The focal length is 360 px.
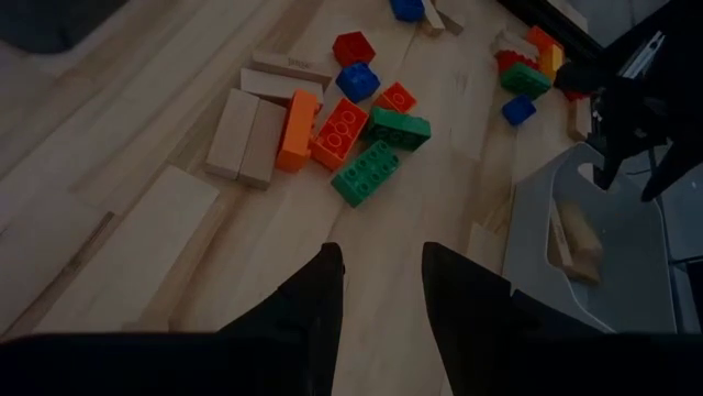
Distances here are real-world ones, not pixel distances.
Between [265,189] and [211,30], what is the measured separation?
166mm

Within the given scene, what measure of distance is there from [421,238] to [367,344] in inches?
4.48

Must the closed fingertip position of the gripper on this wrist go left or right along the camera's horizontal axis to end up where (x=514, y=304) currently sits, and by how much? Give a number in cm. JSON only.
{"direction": "right", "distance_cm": 2.1}

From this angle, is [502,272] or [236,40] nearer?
[236,40]

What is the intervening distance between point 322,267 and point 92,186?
0.765 ft

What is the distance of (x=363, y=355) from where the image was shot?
278 mm

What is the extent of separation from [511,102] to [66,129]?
1.572ft

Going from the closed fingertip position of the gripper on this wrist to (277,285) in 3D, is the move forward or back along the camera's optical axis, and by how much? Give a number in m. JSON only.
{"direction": "forward", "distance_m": 0.160}

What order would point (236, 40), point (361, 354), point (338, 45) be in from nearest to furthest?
1. point (361, 354)
2. point (236, 40)
3. point (338, 45)

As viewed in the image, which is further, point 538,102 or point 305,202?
point 538,102

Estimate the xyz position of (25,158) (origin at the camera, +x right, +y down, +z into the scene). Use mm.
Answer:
(-215, -28, 231)

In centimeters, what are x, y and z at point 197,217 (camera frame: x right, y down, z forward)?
(-11.6, 1.1, 26.3)

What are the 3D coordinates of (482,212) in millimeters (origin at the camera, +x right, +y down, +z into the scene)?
(142, 12, 393)

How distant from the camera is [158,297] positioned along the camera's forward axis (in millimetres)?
234

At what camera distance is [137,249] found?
0.784ft

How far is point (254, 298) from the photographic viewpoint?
259mm

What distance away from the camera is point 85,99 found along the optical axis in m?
0.260

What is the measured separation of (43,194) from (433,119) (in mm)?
361

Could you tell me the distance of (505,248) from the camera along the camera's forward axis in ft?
1.274

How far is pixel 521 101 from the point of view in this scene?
0.476m

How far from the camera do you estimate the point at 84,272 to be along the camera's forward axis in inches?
8.74

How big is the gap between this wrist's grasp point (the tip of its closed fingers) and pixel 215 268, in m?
0.185

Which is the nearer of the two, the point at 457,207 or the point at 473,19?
the point at 457,207

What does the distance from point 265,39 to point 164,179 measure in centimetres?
18.0

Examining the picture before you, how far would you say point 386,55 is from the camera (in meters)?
0.423

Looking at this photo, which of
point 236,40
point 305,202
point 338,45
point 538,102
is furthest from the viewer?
point 538,102

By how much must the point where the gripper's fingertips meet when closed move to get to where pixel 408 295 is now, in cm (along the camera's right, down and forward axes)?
(3.8, 6.4, 20.5)
